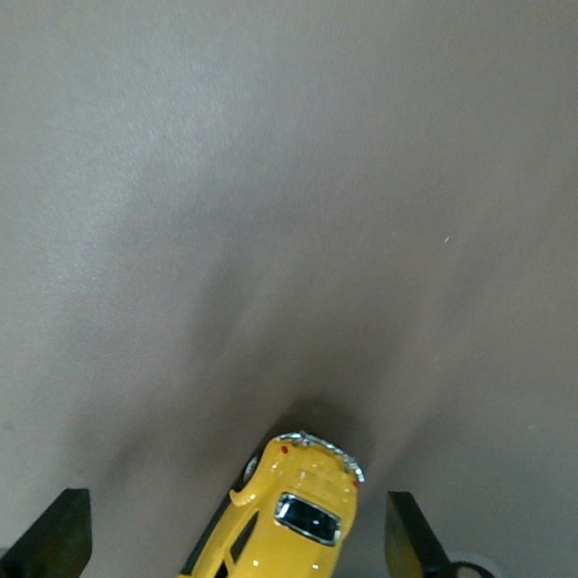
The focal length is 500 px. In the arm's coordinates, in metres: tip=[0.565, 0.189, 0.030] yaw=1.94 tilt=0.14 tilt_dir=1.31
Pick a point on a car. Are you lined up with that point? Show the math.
Car: at (263, 559)
Going straight down, the gripper lands at: (235, 452)
Error right in the picture ≈ 0.007 m
Error up in the picture ≈ -0.020 m
Picture right, in the arm's axes = (cos(yaw), sin(yaw)) = (cos(1.94), sin(1.94)) = (-0.361, 0.933)
Picture up, in the arm's axes = (-sin(yaw), cos(yaw)) = (-0.933, -0.361)
Move = error right × picture right + error up × picture up = 0.007 × (-0.361, 0.933) + (-0.020) × (-0.933, -0.361) = (0.016, 0.014) m
Target = tip + move = (0.565, 0.189) + (0.016, 0.014) = (0.581, 0.203) m
Distance to move = √(0.016² + 0.014²) = 0.021 m
Lined up (within 0.02 m)? 0.021 ≥ 0.02, so no
